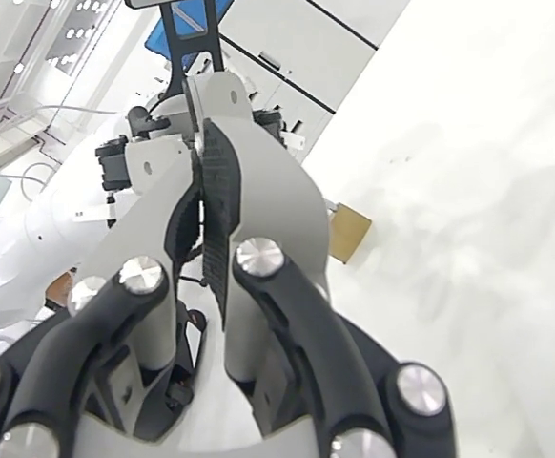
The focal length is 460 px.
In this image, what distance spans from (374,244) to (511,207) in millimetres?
122

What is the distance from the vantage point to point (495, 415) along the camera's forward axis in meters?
0.248

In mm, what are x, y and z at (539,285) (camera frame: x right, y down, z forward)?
(127, 25, 259)

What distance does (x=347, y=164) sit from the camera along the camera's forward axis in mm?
521

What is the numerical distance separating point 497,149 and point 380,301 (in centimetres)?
12.9

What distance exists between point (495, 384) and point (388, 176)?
8.43 inches

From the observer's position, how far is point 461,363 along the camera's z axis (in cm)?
27.9

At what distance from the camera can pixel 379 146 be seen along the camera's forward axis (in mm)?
474

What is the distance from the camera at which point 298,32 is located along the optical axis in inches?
82.15

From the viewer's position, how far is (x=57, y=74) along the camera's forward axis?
5.833 m

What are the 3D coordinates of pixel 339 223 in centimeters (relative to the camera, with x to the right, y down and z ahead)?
(5.2, -0.8, 41.6)

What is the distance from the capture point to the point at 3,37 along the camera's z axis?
485.3cm

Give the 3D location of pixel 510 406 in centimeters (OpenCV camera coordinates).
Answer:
(10.4, 7.8, 24.4)

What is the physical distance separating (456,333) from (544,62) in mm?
189

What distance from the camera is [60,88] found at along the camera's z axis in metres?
5.875

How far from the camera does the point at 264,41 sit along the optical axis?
81.84 inches
